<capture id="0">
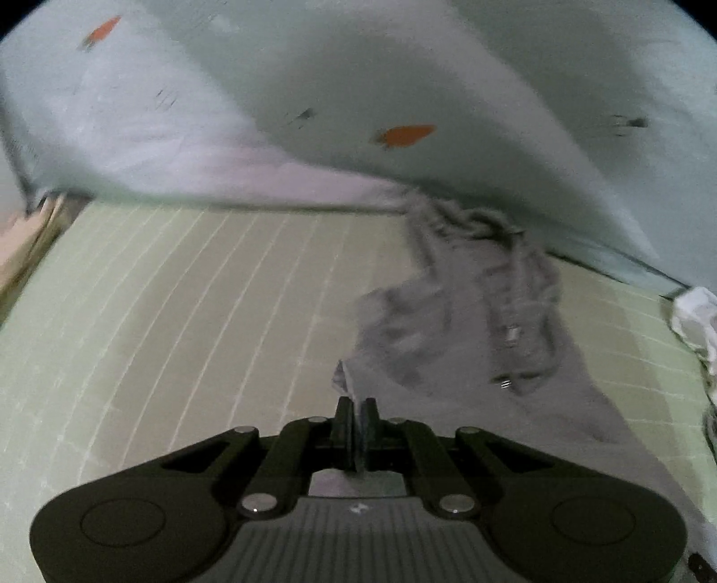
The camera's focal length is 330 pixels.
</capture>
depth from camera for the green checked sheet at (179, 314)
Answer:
11.1 inches
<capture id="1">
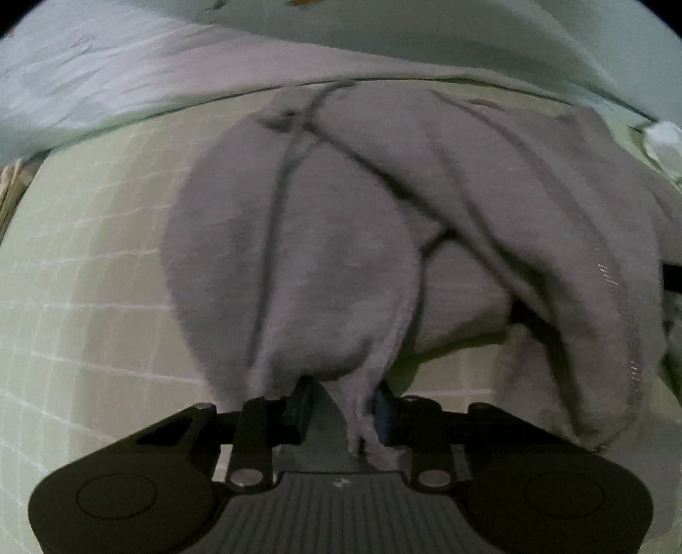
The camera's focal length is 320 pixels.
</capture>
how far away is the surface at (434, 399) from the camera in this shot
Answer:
5.7 inches
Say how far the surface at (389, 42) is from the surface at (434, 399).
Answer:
14.5 inches
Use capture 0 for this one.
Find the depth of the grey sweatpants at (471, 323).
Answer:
11.8 inches
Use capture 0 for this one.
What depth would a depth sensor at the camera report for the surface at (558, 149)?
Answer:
11.9 inches
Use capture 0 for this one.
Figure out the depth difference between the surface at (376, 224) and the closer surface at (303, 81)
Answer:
4.1 inches
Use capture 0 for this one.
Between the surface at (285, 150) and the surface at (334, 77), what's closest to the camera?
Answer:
The surface at (334, 77)
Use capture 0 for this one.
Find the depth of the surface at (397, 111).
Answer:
12.5 inches
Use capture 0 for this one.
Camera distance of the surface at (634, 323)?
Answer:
15.0 inches
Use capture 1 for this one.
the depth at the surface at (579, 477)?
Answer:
1.9 inches
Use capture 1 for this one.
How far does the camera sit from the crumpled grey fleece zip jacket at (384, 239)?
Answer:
5.3 inches
